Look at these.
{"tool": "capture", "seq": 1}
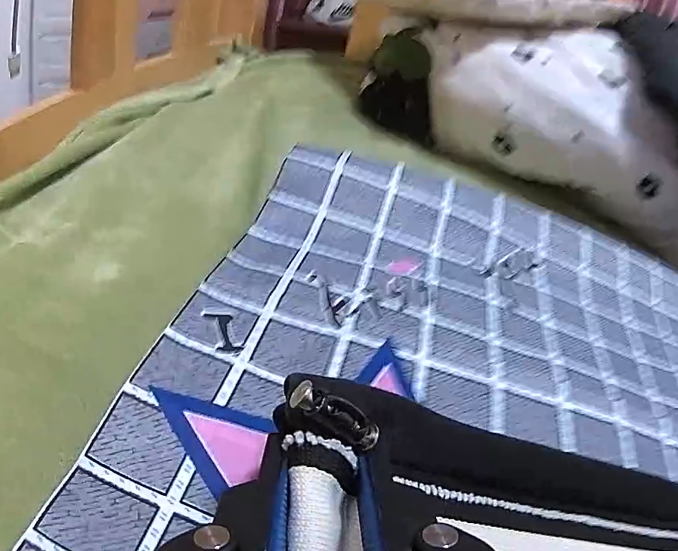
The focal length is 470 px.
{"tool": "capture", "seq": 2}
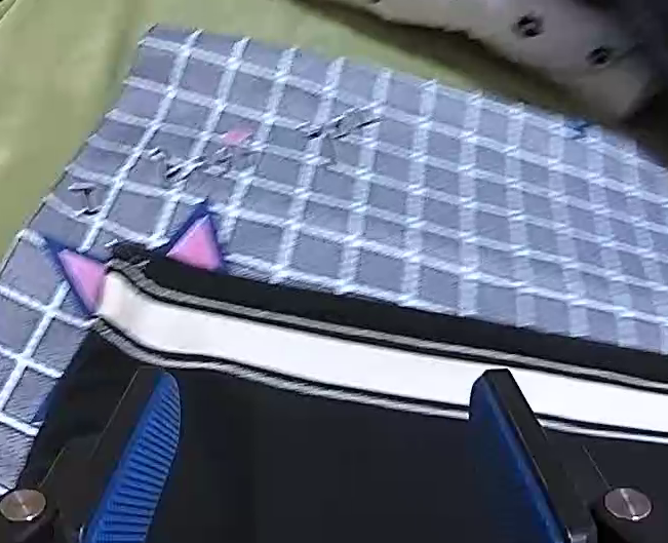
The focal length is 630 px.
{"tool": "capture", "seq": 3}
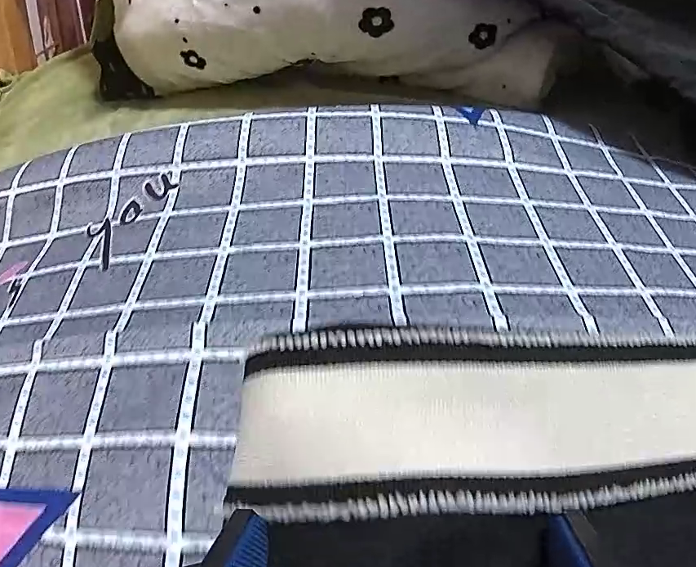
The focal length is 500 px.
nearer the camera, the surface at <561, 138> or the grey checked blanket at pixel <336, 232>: The grey checked blanket at pixel <336, 232>.
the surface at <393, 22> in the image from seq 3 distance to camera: 37 cm.
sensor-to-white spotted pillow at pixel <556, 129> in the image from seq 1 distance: 42 cm.
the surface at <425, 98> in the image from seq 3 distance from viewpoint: 42 cm.
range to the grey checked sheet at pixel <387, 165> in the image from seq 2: 49 cm.
